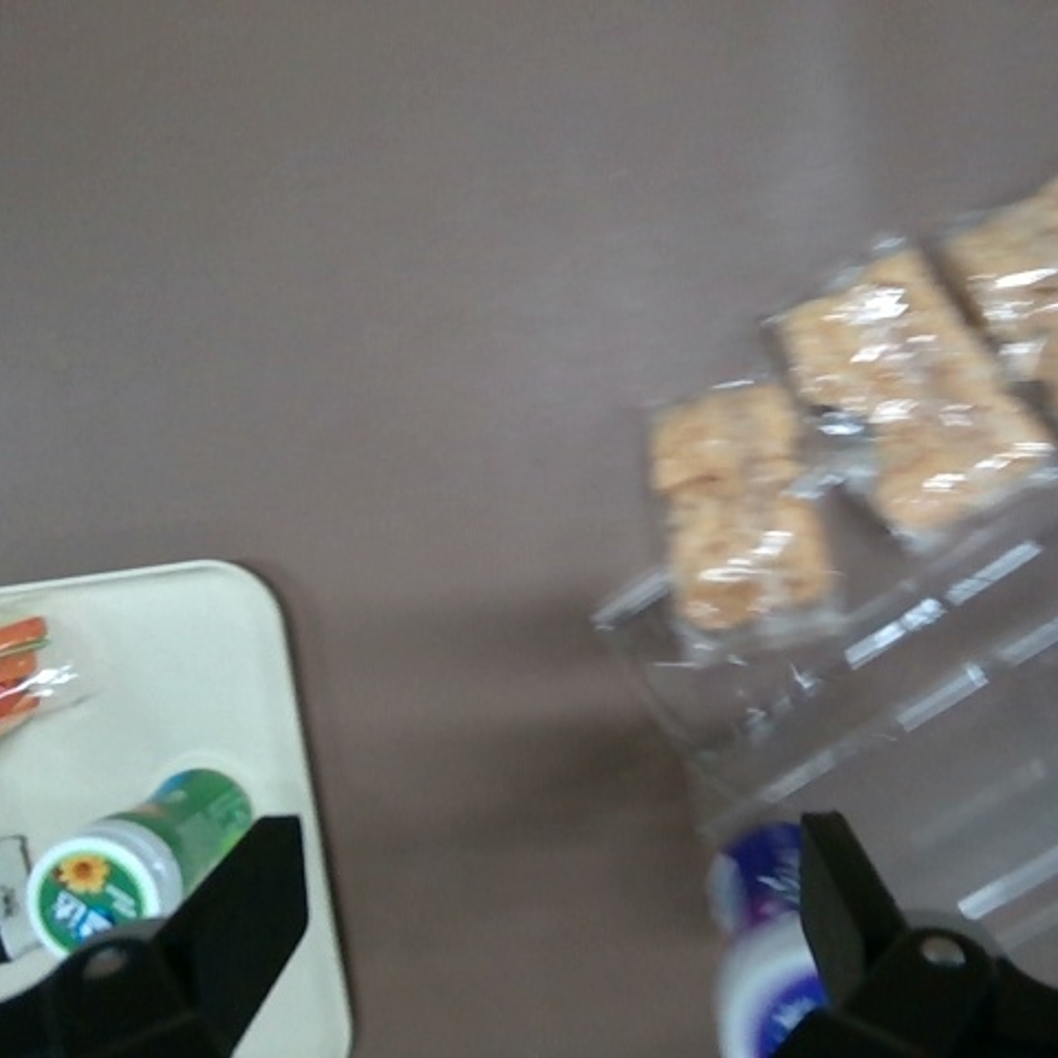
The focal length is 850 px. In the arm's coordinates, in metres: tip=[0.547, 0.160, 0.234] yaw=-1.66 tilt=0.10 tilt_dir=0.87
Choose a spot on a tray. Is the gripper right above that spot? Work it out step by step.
Tray: pixel (230, 664)
Where the gripper would land: (636, 607)
Error right in the picture ~ -0.195 m
Error up in the picture ~ -0.027 m
Picture right, in the arm's axes = (cos(yaw), sin(yaw)) = (cos(-1.66), sin(-1.66)) = (-0.089, -0.996)
Picture up, in the arm's axes = (-sin(yaw), cos(yaw)) = (0.996, -0.089)
Move = error right * picture right + error up * picture up = -0.195 * (-0.089, -0.996) + (-0.027) * (0.996, -0.089) = (-0.010, 0.197) m
Goal = tip + move = (0.547, 0.160) + (-0.010, 0.197) = (0.537, 0.357) m
Length of the move = sqrt((-0.010)**2 + 0.197**2) = 0.197 m
Lined up (within 0.02 m)? 0.197 >= 0.02, so no
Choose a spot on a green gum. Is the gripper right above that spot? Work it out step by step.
Green gum: pixel (131, 860)
Where the gripper would land: (636, 607)
Error right in the picture ~ -0.195 m
Error up in the picture ~ -0.086 m
Picture right, in the arm's axes = (cos(yaw), sin(yaw)) = (cos(-1.66), sin(-1.66)) = (-0.089, -0.996)
Picture up, in the arm's axes = (-sin(yaw), cos(yaw)) = (0.996, -0.089)
Move = error right * picture right + error up * picture up = -0.195 * (-0.089, -0.996) + (-0.086) * (0.996, -0.089) = (-0.068, 0.202) m
Goal = tip + move = (0.547, 0.160) + (-0.068, 0.202) = (0.479, 0.362) m
Length of the move = sqrt((-0.068)**2 + 0.202**2) = 0.213 m
Lined up (within 0.02 m)? 0.213 >= 0.02, so no
